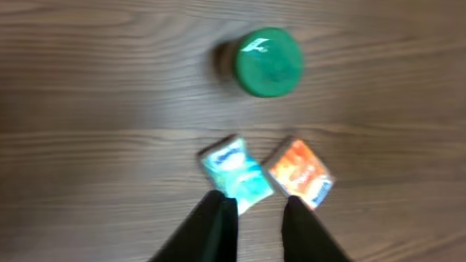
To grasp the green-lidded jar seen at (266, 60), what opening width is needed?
7 centimeters
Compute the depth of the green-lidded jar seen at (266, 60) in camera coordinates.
31 centimeters
